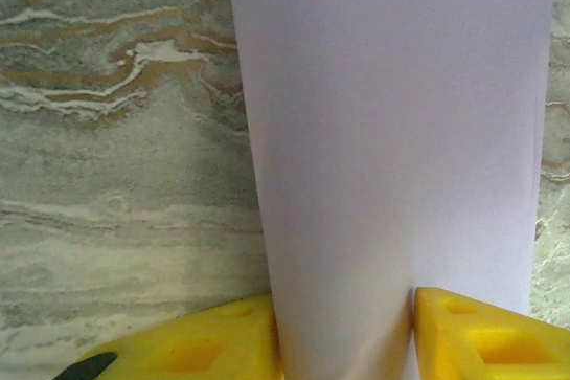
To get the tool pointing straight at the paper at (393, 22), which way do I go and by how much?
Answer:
right 1 centimeter and up 6 centimeters
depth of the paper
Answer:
9 centimeters
